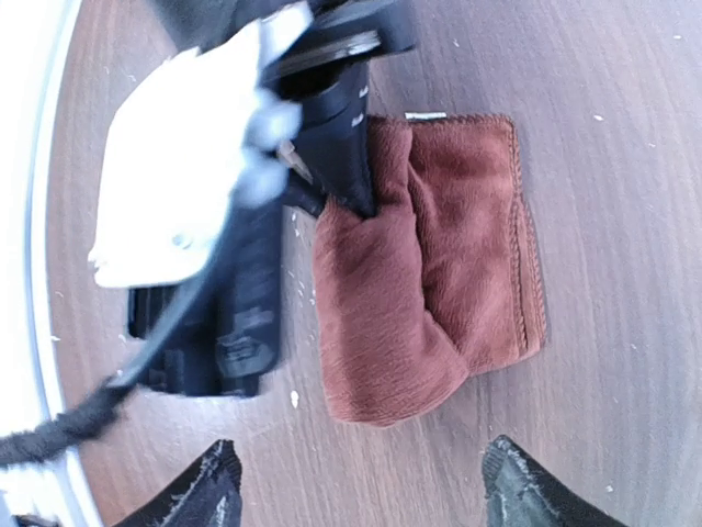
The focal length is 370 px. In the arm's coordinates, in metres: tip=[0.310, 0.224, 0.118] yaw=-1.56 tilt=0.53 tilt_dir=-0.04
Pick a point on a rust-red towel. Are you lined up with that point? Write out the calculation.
Rust-red towel: pixel (384, 280)
Spot straight below the gripper: (358, 411)
Error right in the picture ≈ 0.012 m
Error up in the picture ≈ 0.053 m
Picture right, in the arm's axes = (cos(yaw), sin(yaw)) = (cos(-1.56), sin(-1.56)) = (0.011, -1.000)
Picture up, in the arm's axes = (-sin(yaw), cos(yaw)) = (1.000, 0.011)
Move = error right × picture right + error up × picture up = 0.012 × (0.011, -1.000) + 0.053 × (1.000, 0.011) = (0.053, -0.011) m
Target = tip + move = (0.310, 0.224) + (0.053, -0.011) = (0.363, 0.213) m
Length of the move = √(0.053² + (-0.011)²) = 0.054 m
Lined up (within 0.02 m)? 0.054 ≥ 0.02, so no
